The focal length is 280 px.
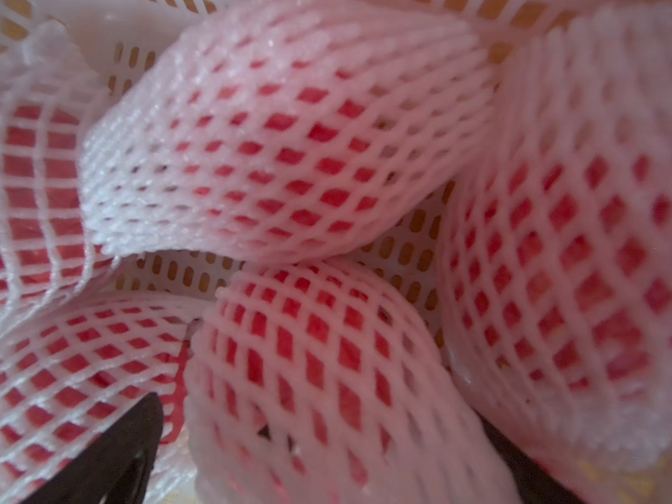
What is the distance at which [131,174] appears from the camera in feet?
0.25

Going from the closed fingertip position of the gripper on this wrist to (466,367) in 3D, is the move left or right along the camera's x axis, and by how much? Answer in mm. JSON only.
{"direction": "right", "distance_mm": 58}

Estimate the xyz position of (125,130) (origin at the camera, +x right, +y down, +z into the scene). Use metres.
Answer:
(-0.062, -0.033, 0.075)

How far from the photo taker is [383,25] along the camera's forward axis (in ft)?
0.23

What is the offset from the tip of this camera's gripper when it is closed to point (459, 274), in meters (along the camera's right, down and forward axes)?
(0.051, -0.042, 0.004)

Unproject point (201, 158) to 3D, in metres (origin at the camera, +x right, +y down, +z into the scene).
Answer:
(-0.036, -0.023, 0.070)

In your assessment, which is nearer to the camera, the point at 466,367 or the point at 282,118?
the point at 282,118

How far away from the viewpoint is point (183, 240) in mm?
87

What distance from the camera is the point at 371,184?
7.9cm

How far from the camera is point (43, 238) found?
0.262 feet

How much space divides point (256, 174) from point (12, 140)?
0.08 meters

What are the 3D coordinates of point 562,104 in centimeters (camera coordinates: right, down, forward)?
(5.3, -3.3, 7.3)

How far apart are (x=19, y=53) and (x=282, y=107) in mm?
100

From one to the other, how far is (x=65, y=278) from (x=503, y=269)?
5.59 inches

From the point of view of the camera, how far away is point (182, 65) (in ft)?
0.22

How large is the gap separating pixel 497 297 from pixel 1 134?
155 mm

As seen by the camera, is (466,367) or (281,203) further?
(466,367)

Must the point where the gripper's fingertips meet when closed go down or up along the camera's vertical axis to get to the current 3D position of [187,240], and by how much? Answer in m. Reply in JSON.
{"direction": "up", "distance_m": 0.052}

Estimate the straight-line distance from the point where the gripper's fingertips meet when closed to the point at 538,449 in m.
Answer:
0.08

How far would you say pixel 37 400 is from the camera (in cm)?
8.0

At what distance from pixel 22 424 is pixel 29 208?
0.07 metres

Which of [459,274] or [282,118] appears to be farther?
[459,274]

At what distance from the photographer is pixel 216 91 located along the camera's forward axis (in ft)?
0.22

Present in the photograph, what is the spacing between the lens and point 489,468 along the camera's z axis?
7.0 centimetres
